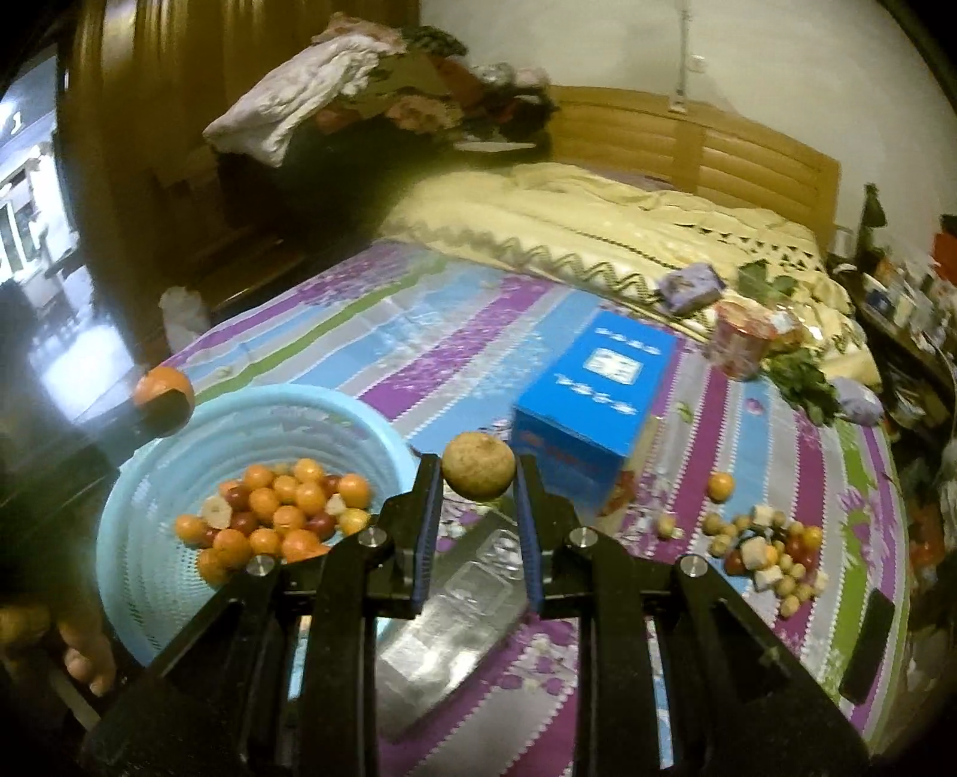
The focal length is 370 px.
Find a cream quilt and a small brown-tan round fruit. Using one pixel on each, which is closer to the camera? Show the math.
Cream quilt: at (599, 228), depth ≈ 89.1 cm
Small brown-tan round fruit: at (479, 465), depth ≈ 11.4 cm
Compare the depths: 11.4 < 89.1
Answer: small brown-tan round fruit
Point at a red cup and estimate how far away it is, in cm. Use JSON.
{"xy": [742, 347], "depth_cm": 50.6}
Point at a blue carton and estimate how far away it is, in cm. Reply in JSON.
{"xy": [593, 395], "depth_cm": 24.7}
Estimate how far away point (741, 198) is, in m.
1.127
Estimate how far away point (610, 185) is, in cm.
112.2
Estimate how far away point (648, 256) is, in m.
0.812
